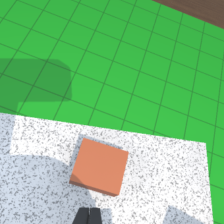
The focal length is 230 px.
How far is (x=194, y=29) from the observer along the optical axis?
0.265 meters

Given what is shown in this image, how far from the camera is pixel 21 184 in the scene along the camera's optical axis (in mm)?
158

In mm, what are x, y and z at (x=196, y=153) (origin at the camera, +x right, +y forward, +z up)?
(72, 198, -36)

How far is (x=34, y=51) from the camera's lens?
0.686 ft

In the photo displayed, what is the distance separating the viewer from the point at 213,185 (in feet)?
0.624

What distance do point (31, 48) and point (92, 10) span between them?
0.080 m

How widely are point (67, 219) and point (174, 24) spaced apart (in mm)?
226

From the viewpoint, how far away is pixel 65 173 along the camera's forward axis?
6.60 inches

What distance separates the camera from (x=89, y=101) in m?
0.199

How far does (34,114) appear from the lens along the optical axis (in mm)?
183

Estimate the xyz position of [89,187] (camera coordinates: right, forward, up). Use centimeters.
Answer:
(-1.6, 15.7, -5.3)

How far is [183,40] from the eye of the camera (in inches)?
10.02

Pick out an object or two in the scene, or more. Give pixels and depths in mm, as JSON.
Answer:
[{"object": "block", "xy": [99, 168], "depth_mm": 158}]
